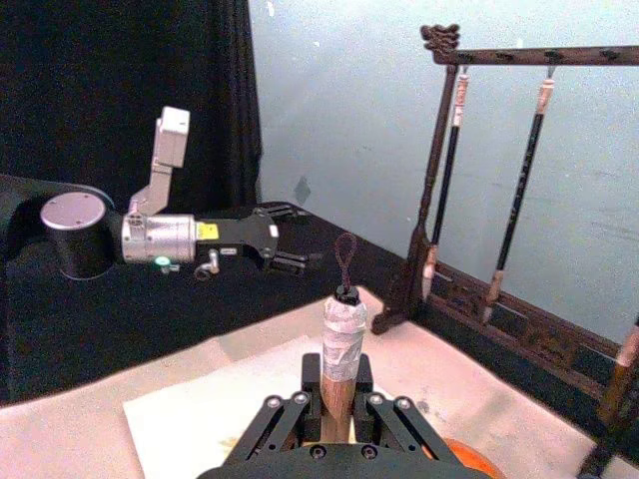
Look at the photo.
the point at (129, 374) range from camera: 44.0 cm
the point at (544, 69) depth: 48.5 cm
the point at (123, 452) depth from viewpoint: 35.1 cm
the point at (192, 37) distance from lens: 95.0 cm
